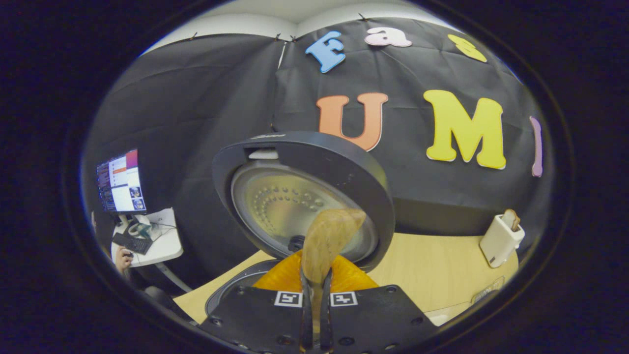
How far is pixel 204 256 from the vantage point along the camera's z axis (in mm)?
833

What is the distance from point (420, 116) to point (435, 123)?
0.07 metres

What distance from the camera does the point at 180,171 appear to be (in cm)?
70.3

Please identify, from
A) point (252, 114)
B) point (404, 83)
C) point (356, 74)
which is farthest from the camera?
point (252, 114)

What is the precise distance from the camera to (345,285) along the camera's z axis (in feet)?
0.28

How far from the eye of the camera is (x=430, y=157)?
0.48 m

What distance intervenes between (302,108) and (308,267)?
0.86 metres

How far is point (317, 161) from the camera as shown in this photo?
97 millimetres

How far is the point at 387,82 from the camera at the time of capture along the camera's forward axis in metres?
0.48

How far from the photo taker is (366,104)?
0.58 metres

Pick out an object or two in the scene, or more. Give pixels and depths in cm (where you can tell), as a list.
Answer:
- spoon (326,243): 9.8 cm
- lid (304,197)
- white chopstick holder (498,240)

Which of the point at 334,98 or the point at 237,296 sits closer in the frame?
the point at 237,296

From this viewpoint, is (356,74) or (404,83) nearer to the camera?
(404,83)

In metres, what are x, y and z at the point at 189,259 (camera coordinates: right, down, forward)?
(-0.792, 0.497, 0.723)

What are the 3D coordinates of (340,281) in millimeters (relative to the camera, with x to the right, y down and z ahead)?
(18, 67, 89)

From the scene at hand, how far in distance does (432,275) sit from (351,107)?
79.7 cm

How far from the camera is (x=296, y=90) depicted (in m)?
0.74

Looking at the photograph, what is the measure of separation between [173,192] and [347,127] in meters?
1.08
